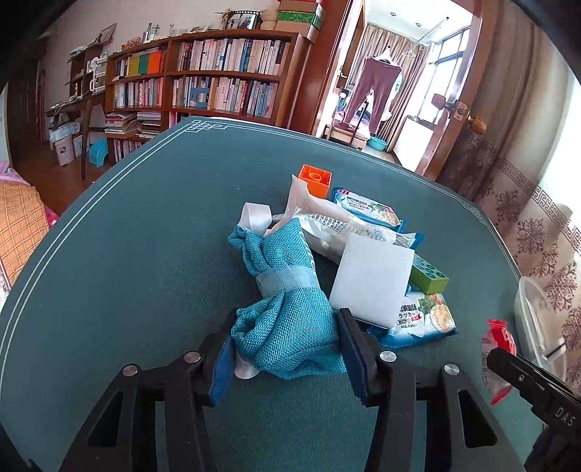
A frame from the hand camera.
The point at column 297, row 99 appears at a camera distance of 42.0 in.
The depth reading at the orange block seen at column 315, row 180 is 8.4 in.
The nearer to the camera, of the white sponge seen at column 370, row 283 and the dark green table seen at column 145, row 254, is the white sponge.
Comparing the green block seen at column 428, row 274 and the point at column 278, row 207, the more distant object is the point at column 278, row 207.
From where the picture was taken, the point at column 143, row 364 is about 4.2 in away.
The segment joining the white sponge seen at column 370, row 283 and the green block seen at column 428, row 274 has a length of 3.3 in.
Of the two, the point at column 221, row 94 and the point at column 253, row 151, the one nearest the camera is the point at column 253, row 151.
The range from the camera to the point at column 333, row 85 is 82.1 in.
